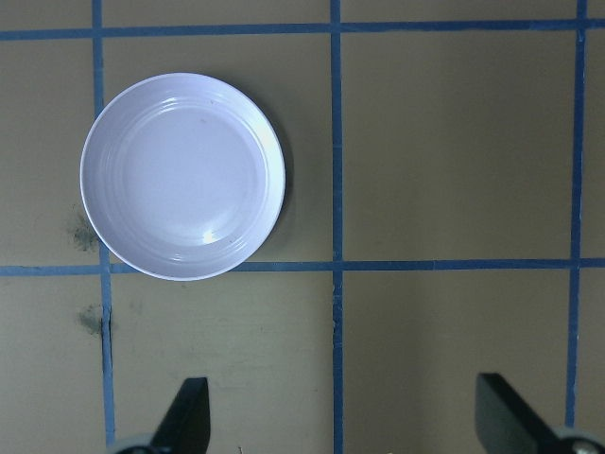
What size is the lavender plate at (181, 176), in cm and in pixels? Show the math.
True span ≈ 20.0 cm
Edges: (182, 73), (182, 280)
Span in the image = 280 - 73 = 207 px
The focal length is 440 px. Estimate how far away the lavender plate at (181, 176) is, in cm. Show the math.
Distance = focal length * true span / span in the image = 440 * 20.0 / 207 = 42.5 cm
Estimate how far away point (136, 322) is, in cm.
45.5
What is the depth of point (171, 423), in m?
0.116
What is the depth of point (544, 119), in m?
0.438
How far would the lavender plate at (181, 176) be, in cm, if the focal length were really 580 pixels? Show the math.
Distance = focal length * true span / span in the image = 580 * 20.0 / 207 = 56.0 cm
